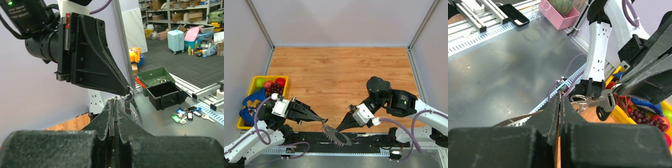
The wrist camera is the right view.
the spot at pixel column 630, row 47 or the spot at pixel column 572, row 13 in front:
spot at pixel column 630, row 47
the spot at pixel column 541, row 129 or the spot at pixel column 590, row 21 in front:
spot at pixel column 541, row 129
the spot at pixel column 547, row 98 or the spot at pixel column 540, row 17 in front:
spot at pixel column 547, row 98
the spot at pixel column 460, row 41 camera range (millimeters):
558
point-to-point distance the spot at pixel column 590, row 21–the spot at pixel column 460, row 41 (millimeters):
485
